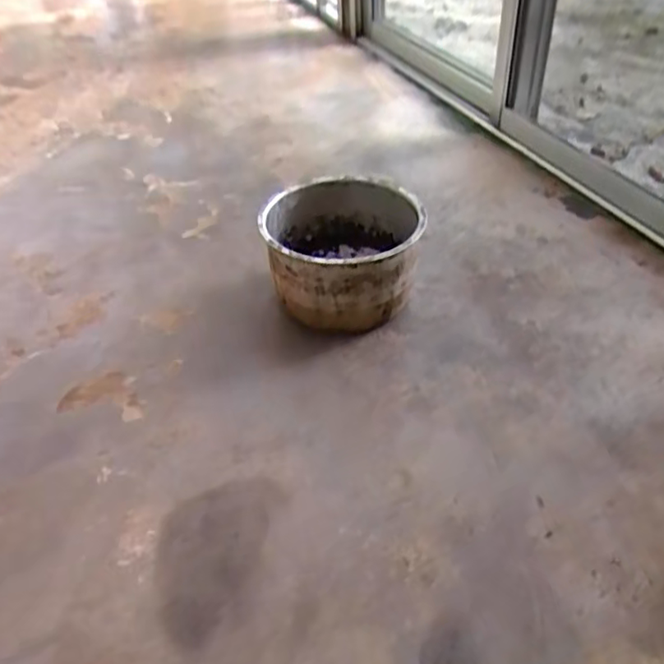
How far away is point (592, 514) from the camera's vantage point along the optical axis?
1.957 feet

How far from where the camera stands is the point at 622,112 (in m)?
1.418

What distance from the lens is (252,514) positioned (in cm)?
62.0

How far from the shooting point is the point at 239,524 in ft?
2.008

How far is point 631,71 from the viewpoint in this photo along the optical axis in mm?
1529

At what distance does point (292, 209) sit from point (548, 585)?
601 millimetres

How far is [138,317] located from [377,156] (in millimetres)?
607

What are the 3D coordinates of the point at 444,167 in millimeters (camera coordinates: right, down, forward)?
(216, -317, 1163)

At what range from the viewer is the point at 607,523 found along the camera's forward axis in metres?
0.589

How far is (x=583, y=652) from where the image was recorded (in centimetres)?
50.4

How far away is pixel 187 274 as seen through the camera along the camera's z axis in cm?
93.4

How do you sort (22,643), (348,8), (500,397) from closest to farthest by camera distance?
(22,643), (500,397), (348,8)

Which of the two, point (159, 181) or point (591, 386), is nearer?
point (591, 386)

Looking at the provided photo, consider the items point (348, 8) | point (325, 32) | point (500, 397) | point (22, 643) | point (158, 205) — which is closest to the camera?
point (22, 643)

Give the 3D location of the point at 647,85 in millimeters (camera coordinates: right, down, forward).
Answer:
(803, -628, 1538)

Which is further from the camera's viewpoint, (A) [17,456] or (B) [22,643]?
(A) [17,456]

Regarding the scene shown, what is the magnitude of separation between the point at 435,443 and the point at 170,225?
2.017 feet

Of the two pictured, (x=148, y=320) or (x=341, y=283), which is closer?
(x=341, y=283)

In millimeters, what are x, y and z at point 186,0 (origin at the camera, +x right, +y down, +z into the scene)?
(-540, -1235, 2254)

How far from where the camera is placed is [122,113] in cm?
142.7

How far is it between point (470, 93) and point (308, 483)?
3.358ft

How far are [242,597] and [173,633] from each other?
66 millimetres

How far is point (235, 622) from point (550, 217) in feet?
2.597
